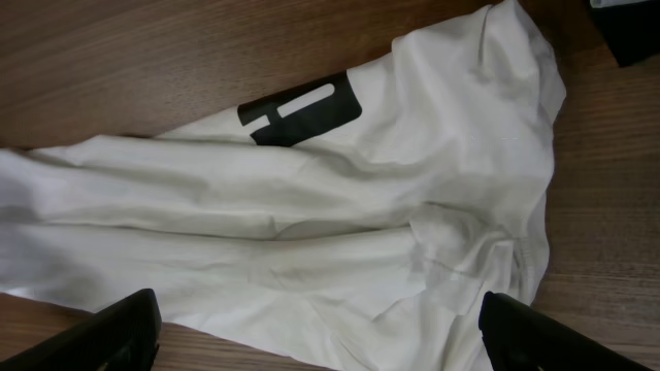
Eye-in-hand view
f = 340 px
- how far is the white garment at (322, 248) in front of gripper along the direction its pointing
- Approximately 0.116 metres.
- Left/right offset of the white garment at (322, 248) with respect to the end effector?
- Left 0.004 metres.
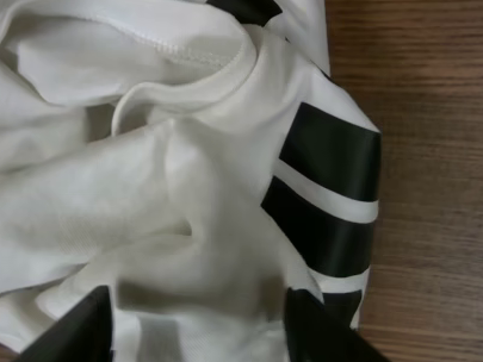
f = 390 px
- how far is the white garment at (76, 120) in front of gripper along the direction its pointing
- Approximately 0.058 metres.
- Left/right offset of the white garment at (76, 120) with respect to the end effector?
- Left 0.046 metres.
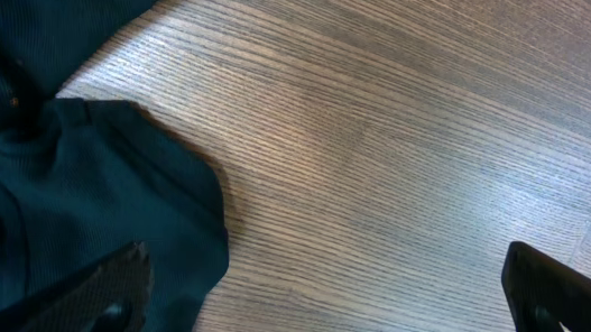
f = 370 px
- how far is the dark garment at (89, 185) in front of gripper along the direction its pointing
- Approximately 0.042 metres.
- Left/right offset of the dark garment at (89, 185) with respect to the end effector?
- Left 0.091 metres.
